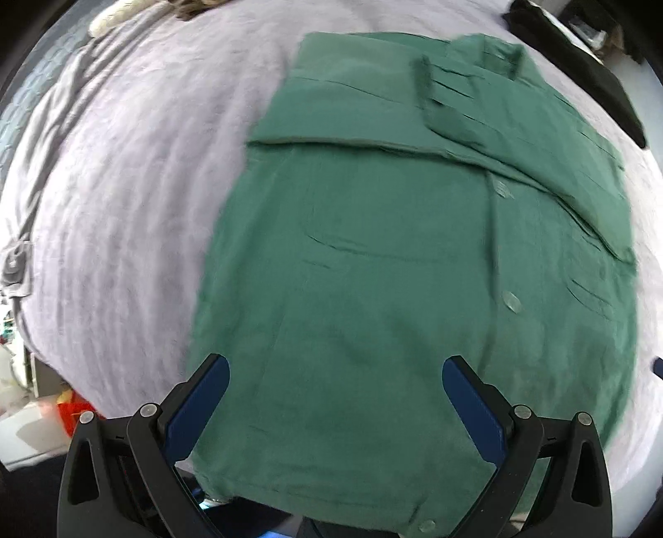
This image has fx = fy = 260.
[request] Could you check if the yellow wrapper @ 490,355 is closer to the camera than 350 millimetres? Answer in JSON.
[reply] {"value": null}
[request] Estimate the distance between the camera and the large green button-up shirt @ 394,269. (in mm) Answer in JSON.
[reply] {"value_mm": 200}
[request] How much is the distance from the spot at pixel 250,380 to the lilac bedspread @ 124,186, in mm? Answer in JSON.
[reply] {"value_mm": 297}
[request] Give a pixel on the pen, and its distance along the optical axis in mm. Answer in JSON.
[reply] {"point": null, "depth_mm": null}
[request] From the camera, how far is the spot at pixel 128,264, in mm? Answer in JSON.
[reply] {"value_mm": 219}
